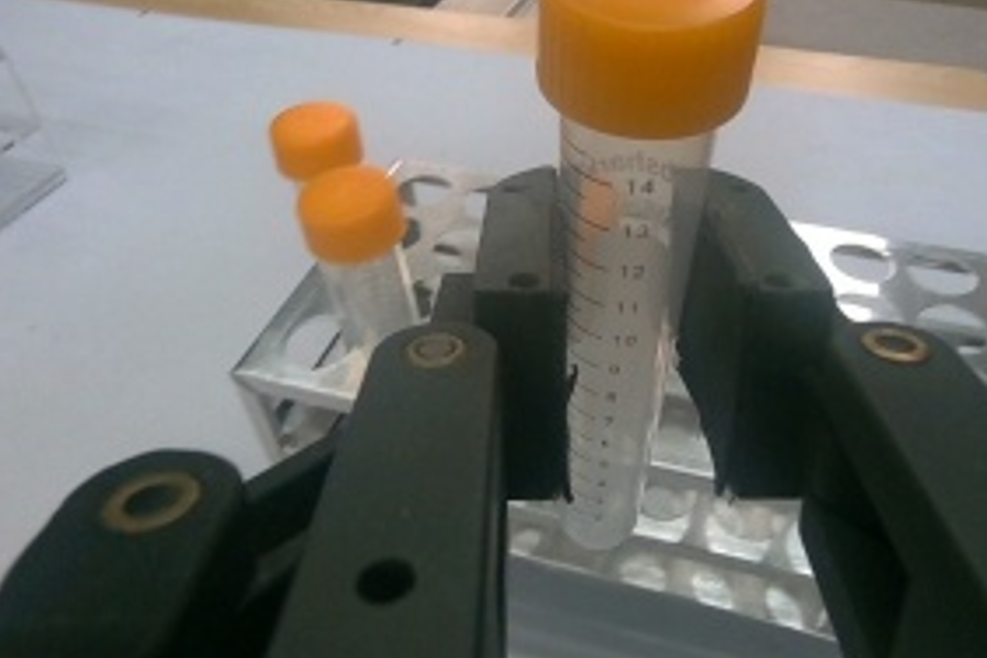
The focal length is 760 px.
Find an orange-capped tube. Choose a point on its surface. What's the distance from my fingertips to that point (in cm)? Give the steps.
Where the fingertips would meet: pixel (626, 285), depth ~ 11.2 cm
Orange-capped tube: pixel (351, 222), depth ~ 15.3 cm
Ahead = object depth - fingertip depth = 15.3 - 11.2 = 4.1 cm
Right of the fingertips ~ -5.2 cm
Down from the fingertips ~ -1.0 cm
Total distance = sqrt(ahead**2 + right**2 + down**2) = sqrt(4.1**2 + (-5.2)**2 + (-1.0)**2) = 6.7 cm
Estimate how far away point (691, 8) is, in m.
0.059
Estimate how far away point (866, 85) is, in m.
0.504
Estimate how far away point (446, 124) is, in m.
0.427
